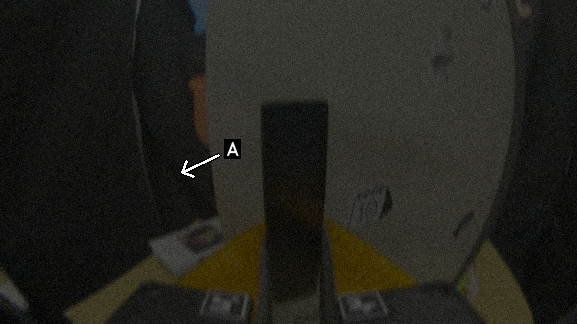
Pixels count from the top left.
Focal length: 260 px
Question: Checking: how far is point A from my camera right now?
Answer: Maybe 0.928 m.

